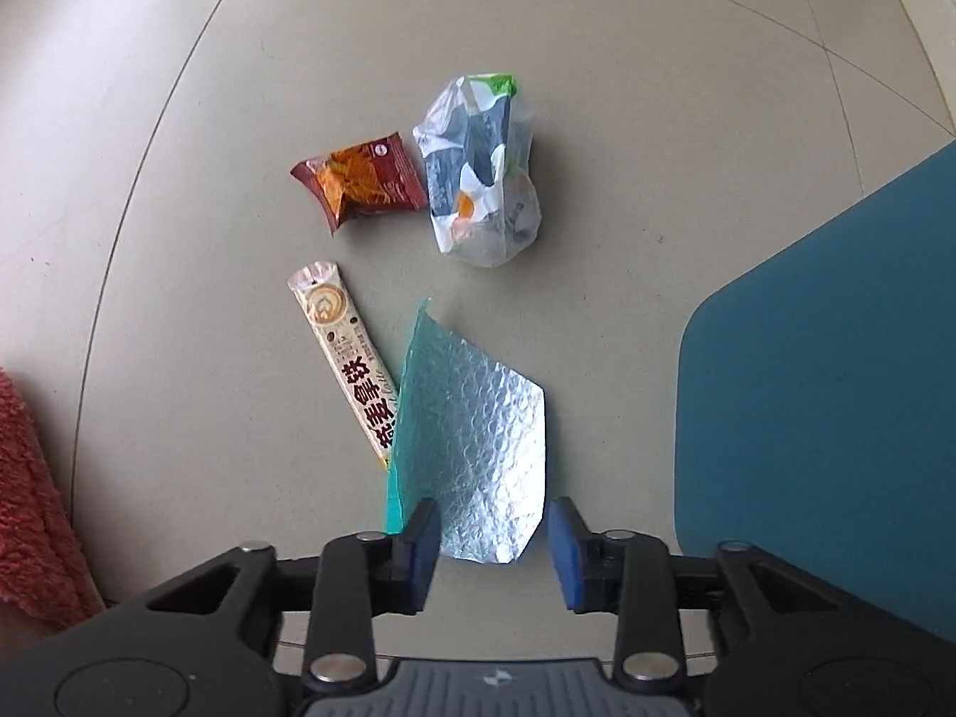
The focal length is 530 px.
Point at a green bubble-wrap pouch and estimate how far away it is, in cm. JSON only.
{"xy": [473, 437], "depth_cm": 29.0}
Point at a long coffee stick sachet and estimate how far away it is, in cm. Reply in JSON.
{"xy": [348, 362], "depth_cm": 29.0}
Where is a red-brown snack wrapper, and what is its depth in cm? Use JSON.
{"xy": [359, 184], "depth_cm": 28.6}
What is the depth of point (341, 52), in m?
0.327
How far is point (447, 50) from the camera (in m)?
0.342
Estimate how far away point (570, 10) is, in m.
0.371
